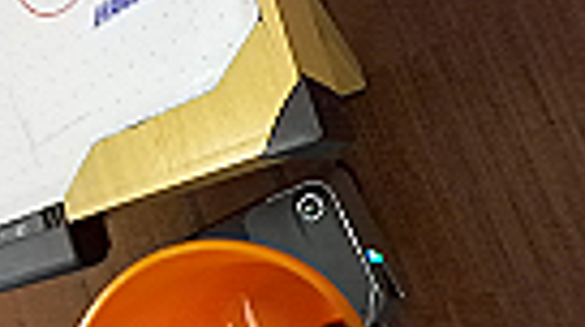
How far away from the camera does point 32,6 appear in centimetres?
40.5

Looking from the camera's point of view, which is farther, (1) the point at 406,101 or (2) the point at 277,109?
(1) the point at 406,101

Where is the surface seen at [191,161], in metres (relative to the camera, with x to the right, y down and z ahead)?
(-0.087, -0.002, 0.335)

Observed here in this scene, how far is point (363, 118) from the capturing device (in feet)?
3.414

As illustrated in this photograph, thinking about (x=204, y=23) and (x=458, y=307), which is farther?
(x=458, y=307)

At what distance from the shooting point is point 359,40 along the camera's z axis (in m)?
1.032

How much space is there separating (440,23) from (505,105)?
0.252 metres

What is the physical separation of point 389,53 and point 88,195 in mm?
833

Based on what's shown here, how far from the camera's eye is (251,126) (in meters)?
0.310

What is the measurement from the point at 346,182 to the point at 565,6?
625 millimetres

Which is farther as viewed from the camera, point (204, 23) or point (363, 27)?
point (363, 27)

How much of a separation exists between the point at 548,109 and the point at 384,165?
390 millimetres

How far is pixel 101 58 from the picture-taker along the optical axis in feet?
1.235

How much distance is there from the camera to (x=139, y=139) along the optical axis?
35.8cm

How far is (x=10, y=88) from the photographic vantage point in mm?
426

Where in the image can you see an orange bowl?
(217, 311)

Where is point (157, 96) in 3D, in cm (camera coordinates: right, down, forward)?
(-12.4, -6.1, 35.5)

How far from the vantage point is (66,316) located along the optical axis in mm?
1542
